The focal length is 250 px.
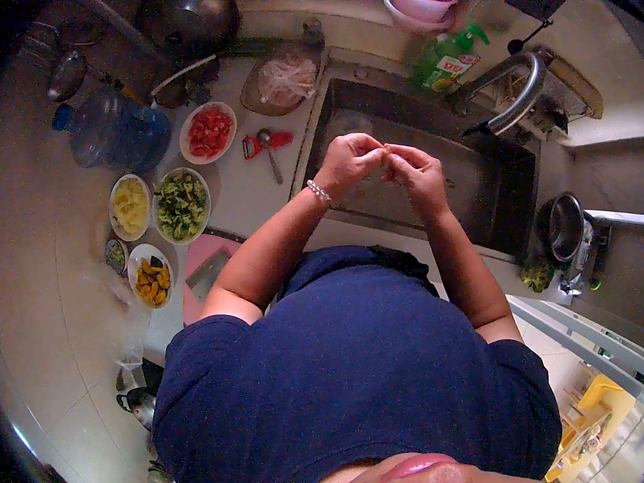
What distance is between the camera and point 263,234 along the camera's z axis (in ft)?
1.07

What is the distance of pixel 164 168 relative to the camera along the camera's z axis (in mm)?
562

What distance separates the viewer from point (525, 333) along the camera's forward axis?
4.557ft

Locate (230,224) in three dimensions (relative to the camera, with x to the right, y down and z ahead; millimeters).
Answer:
(-238, -44, 620)

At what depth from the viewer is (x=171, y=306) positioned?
611 millimetres

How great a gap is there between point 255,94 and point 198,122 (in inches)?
6.65

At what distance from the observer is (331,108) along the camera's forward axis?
0.70 m

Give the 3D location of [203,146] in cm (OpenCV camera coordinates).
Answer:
(-31.3, -24.6, 56.4)

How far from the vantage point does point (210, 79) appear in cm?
52.8

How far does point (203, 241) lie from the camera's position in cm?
62.4

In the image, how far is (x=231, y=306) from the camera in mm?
286

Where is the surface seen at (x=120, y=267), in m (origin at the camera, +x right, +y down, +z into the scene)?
(-0.626, 0.074, 0.580)

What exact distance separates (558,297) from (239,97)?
126.8 cm

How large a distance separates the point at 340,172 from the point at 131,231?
635 mm

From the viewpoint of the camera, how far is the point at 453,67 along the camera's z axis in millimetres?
400

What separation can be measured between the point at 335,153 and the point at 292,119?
0.32 m
